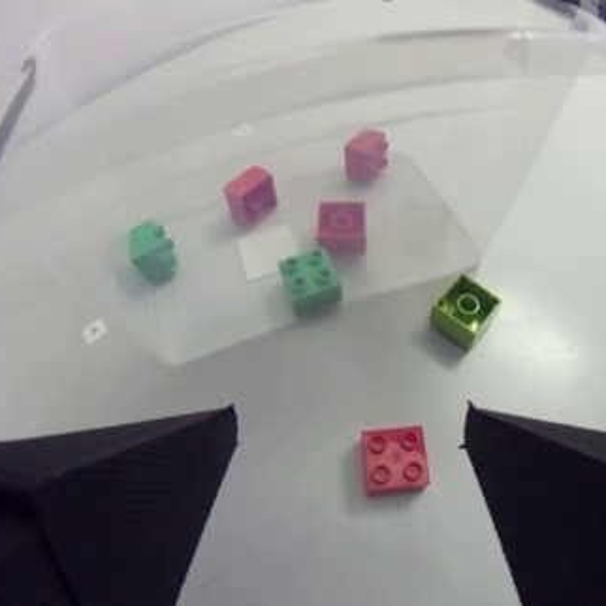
How much jaw opening does the red brick located at (398, 462) require? A rough figure will do.
Answer: Around 0.03 m.
Which is nearer to the camera, would you say: the lime brick located at (465, 309) or the red brick located at (398, 462)?
Answer: The red brick.
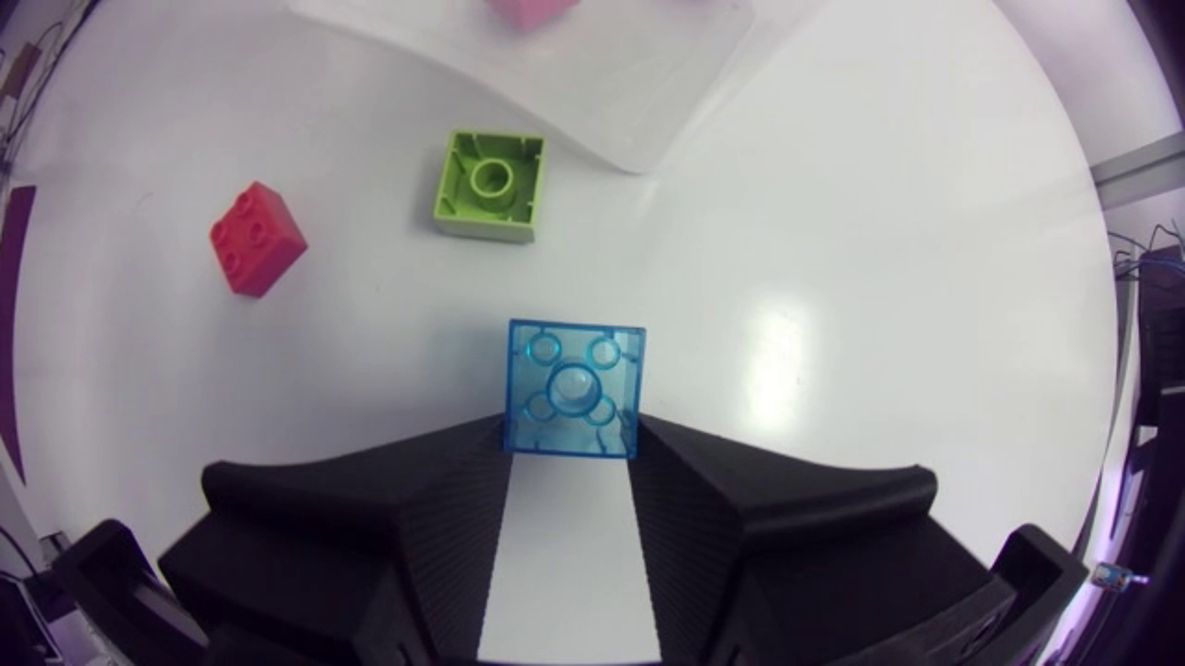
How much jaw opening does the blue brick located at (576, 387) require? A rough figure will do.
Answer: Around 0.03 m.
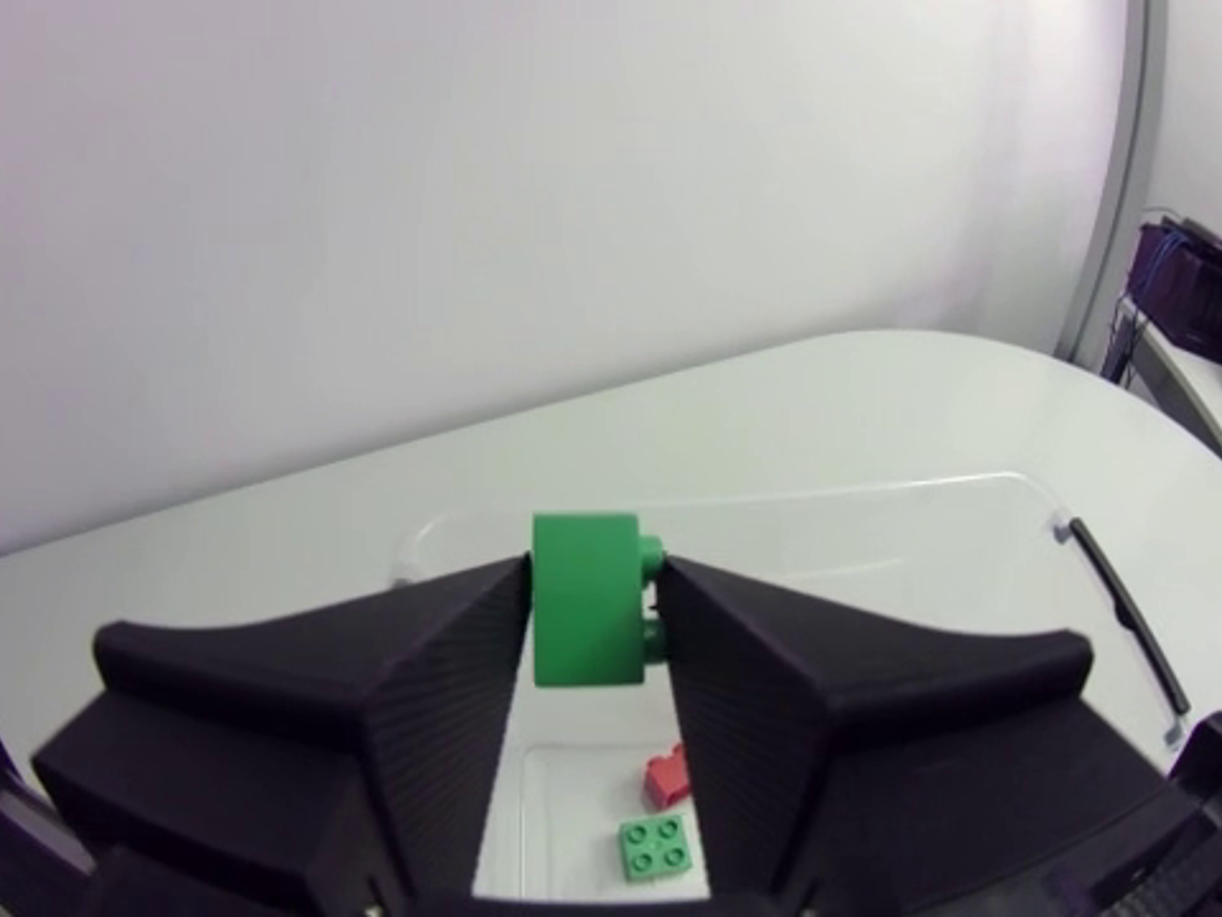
How much jaw opening does the green brick located at (584, 640) require? A rough figure will do.
Answer: Around 0.02 m.
